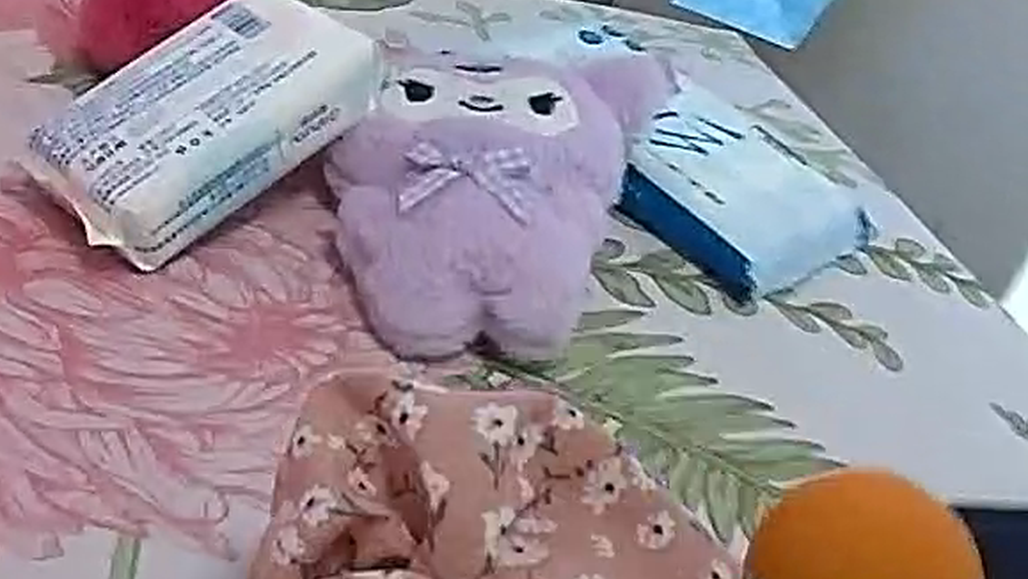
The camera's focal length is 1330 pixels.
The purple plush stays where it is. Does the orange ball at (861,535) need to be moved left or right to reach it?
A) left
B) right
Answer:
A) left
depth check: moving the orange ball to the purple plush, does it go closer to the camera or farther from it?
A) closer
B) farther
Answer:
B) farther
Do you think the purple plush is too wide for the gripper fingers if they open to 0.16 metres?
A) Yes
B) No
Answer:
B) No
